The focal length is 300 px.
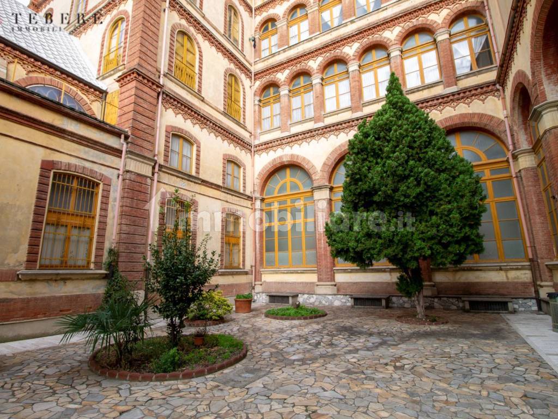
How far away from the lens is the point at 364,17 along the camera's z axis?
13.9m

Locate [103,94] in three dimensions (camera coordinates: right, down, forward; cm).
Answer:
(-629, -414, 1092)

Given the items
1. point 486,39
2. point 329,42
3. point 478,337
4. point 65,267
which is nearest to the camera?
point 478,337

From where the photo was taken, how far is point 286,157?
1455 cm

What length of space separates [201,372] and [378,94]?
12706 mm

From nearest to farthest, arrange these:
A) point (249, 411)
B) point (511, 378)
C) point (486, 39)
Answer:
point (249, 411) → point (511, 378) → point (486, 39)

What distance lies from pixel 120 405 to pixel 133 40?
11.1 metres

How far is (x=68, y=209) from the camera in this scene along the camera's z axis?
25.9ft

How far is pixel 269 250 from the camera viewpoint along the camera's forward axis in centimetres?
1449

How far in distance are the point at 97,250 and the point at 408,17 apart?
14696 mm

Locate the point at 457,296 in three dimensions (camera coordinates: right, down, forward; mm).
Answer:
(6071, 2957, 10344)

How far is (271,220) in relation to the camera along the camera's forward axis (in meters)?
14.8

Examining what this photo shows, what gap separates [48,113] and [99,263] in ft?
13.2

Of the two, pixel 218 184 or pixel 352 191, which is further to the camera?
pixel 218 184

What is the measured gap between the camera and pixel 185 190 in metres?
11.3

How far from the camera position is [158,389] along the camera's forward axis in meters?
4.10

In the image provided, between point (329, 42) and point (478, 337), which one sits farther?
point (329, 42)

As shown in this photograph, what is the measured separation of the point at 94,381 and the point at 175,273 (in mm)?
1846

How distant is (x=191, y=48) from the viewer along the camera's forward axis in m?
12.7

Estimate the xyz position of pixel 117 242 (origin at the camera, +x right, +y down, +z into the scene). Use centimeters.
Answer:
(-463, 94, 871)

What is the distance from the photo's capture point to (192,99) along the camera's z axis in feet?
40.2

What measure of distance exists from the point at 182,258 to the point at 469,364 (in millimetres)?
5050

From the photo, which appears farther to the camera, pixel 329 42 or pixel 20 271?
pixel 329 42
